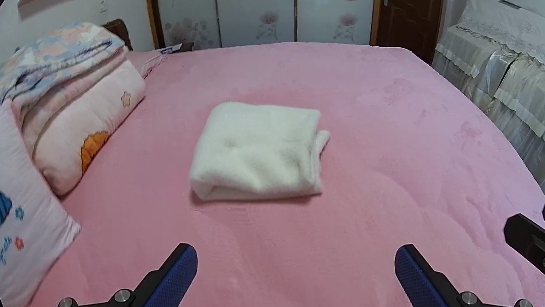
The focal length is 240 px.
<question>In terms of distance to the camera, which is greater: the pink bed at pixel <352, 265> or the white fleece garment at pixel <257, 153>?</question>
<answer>white fleece garment</answer>
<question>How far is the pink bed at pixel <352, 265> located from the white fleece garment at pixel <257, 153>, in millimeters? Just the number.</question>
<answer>297</answer>
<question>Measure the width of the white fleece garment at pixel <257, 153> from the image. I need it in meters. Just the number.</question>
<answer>0.285</answer>
